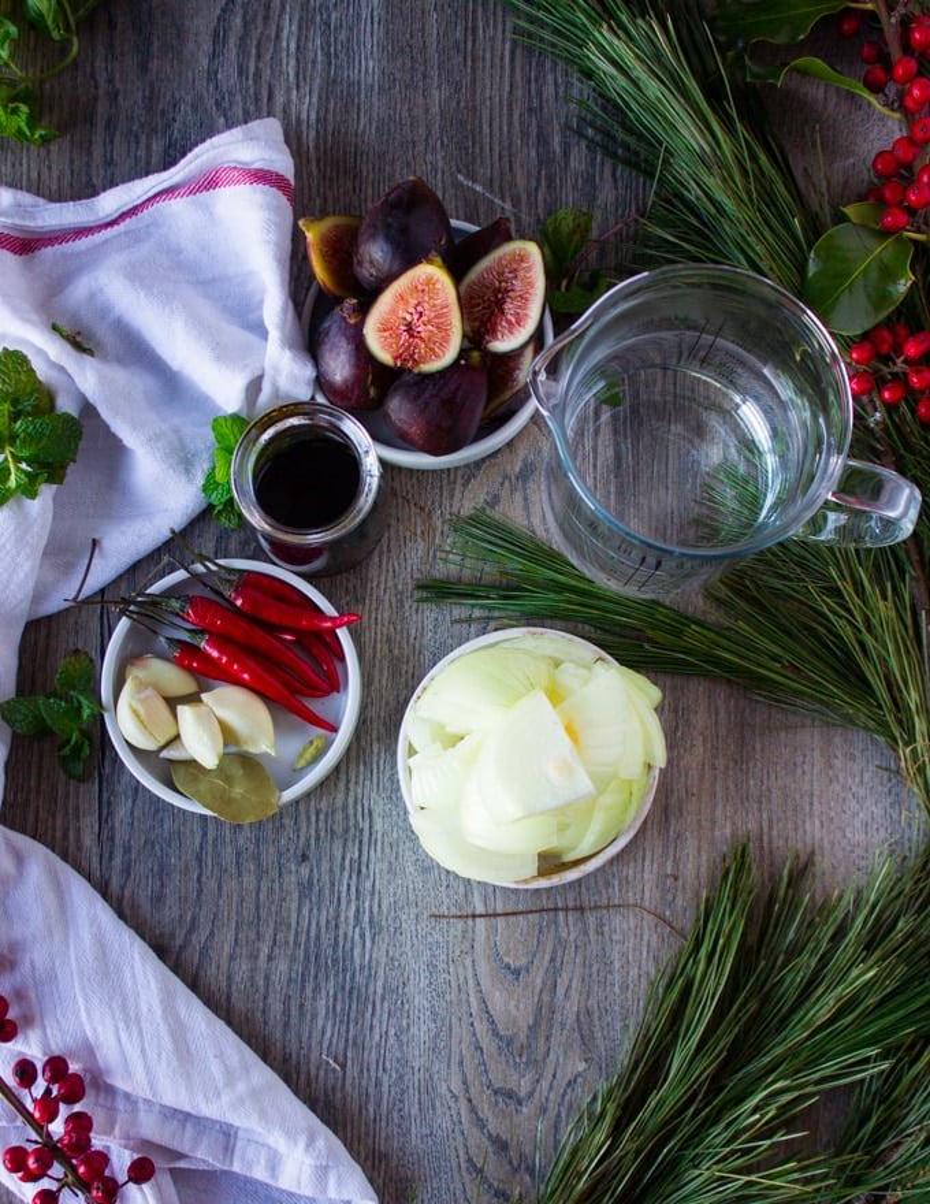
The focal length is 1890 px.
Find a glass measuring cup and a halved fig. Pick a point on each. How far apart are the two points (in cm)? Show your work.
Glass measuring cup: pixel (702, 433), depth ≈ 79.7 cm
Halved fig: pixel (503, 296), depth ≈ 78.1 cm
Difference in the image plane ≈ 10.0 cm
Depth difference = 79.7 − 78.1 = 1.6 cm
Straight-line distance = √(difference in the image plane² + depth difference²) = √(10.0² + 1.6²) = 10.1 cm
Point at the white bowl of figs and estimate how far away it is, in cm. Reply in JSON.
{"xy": [426, 327], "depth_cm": 76.1}
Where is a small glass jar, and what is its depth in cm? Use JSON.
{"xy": [309, 487], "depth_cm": 78.9}
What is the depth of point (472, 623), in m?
0.817
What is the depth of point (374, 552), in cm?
82.0
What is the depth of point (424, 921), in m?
0.806
